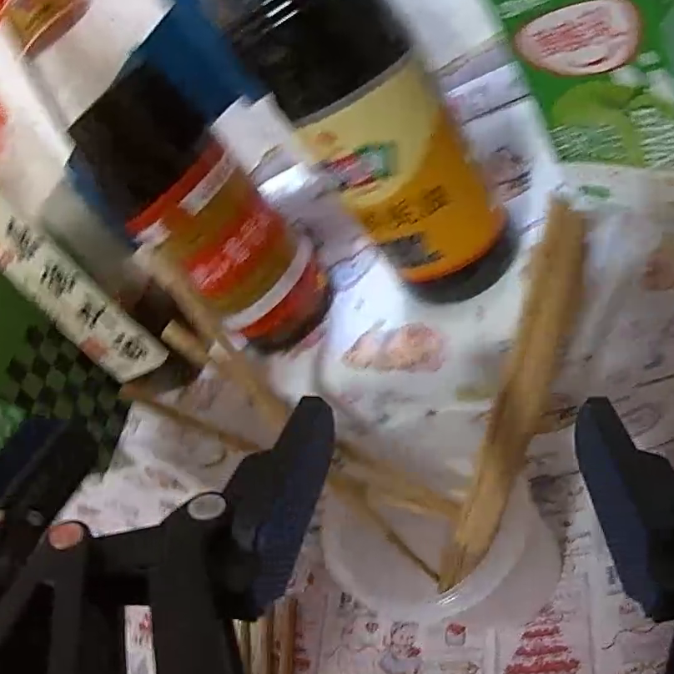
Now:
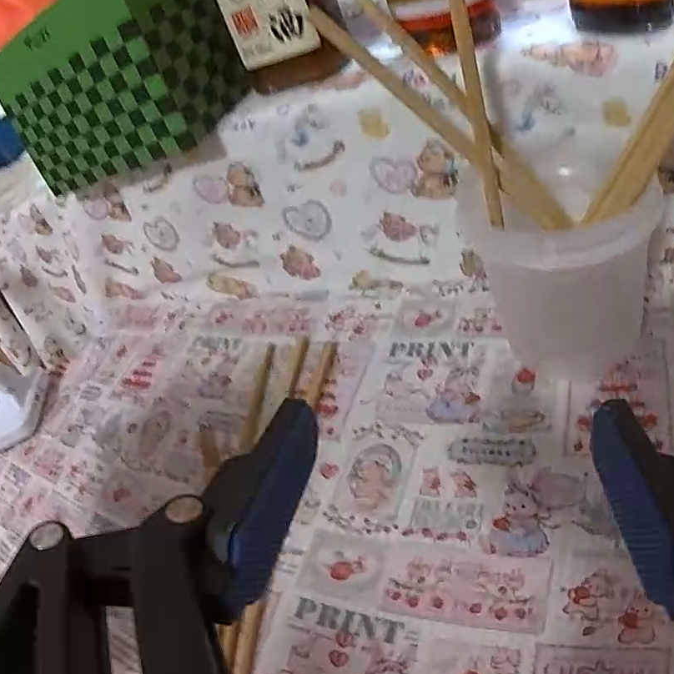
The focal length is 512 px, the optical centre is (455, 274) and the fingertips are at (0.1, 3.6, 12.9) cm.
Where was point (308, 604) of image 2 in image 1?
out of view
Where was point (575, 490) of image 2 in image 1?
out of view
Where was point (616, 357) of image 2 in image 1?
[535, 607]
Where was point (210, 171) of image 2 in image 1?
[132, 472]
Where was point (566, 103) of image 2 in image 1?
[413, 396]
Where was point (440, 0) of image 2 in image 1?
[250, 308]
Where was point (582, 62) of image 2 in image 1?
[410, 361]
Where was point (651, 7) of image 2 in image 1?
[476, 264]
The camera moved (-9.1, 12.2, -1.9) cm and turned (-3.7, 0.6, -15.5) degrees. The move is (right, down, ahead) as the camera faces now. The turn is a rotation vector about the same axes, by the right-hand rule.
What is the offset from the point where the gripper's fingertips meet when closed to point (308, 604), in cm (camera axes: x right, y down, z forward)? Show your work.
Match in image 1: out of view, so can't triangulate
Depth ≈ 19.3 cm
Right of the camera ≈ -6.8 cm
Down from the camera ≈ 15.2 cm
From the fingertips = (right, down, depth) - fingertips = (-6.8, 15.2, 19.3) - (0.1, 3.6, 12.9) = (-6.9, 11.6, 6.4) cm
Between the fingers? no
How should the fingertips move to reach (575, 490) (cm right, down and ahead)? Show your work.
Match in image 1: out of view, so can't triangulate
Depth ≈ 21.4 cm
Right of the camera ≈ 5.5 cm
Down from the camera ≈ 9.8 cm
From the fingertips = (right, down, depth) - fingertips = (5.5, 9.8, 21.4) - (0.1, 3.6, 12.9) = (5.4, 6.2, 8.5) cm
Between the fingers? no
